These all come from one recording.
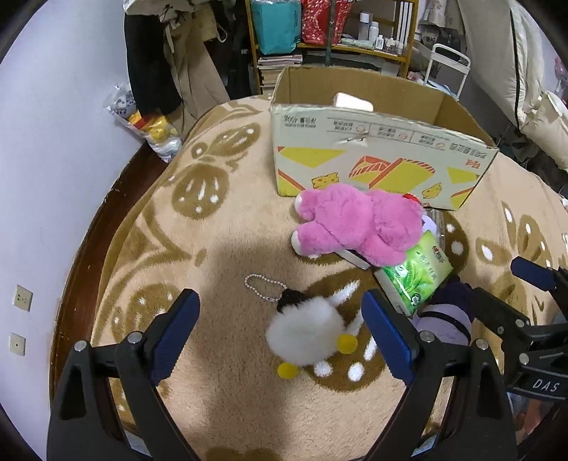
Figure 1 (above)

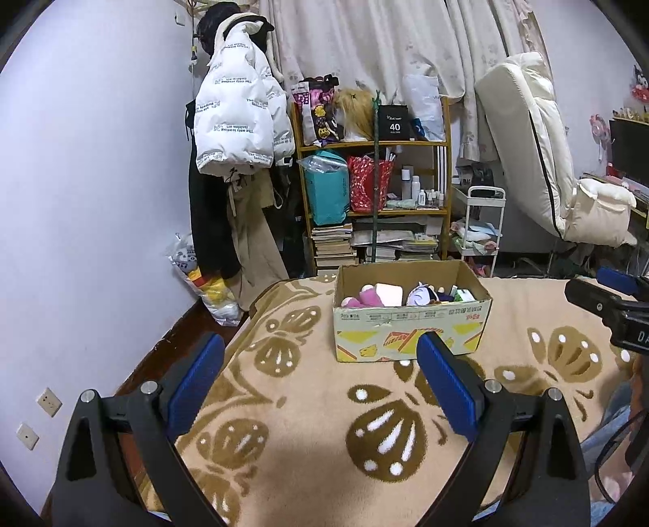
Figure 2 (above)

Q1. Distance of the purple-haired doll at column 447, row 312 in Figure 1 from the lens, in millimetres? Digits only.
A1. 141

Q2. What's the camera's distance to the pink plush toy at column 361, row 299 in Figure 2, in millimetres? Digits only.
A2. 387

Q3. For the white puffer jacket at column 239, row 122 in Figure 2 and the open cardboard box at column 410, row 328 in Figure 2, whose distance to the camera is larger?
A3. white puffer jacket

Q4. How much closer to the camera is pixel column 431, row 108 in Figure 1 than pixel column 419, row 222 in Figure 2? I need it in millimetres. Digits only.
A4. 938

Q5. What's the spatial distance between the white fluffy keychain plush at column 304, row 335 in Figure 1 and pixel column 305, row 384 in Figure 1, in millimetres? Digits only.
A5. 63

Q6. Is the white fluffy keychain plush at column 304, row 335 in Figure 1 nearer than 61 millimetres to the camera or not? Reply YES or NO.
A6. NO

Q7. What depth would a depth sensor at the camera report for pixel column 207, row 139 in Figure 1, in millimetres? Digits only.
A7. 341

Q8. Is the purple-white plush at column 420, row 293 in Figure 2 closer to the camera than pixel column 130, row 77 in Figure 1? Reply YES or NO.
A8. YES

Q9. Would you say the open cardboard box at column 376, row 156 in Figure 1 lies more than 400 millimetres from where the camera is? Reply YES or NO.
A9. NO

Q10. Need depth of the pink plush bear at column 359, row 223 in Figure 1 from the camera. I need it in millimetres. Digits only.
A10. 160

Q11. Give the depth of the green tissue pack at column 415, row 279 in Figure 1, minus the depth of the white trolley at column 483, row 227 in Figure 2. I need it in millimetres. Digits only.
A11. -827

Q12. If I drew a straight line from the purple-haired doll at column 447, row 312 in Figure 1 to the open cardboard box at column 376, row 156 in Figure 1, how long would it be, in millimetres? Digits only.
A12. 157

